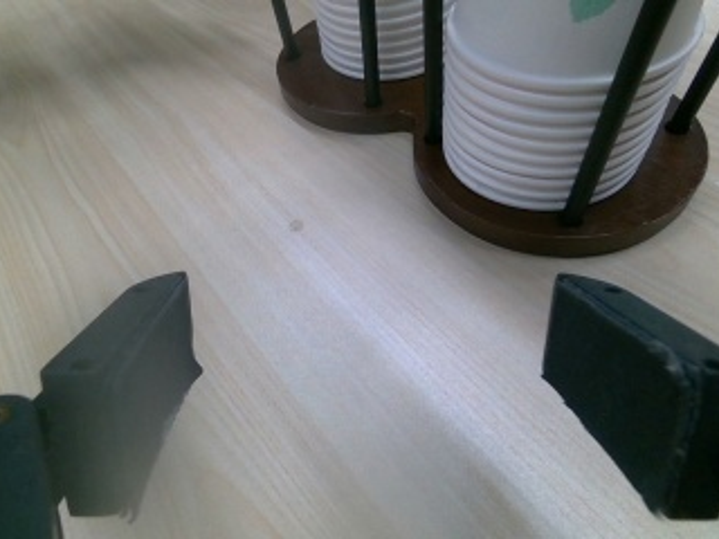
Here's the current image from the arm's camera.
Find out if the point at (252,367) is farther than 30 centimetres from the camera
no
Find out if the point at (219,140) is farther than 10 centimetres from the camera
yes
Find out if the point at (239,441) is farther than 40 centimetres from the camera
no
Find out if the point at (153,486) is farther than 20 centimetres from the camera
no
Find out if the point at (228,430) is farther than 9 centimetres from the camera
yes
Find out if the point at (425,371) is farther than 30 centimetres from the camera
no
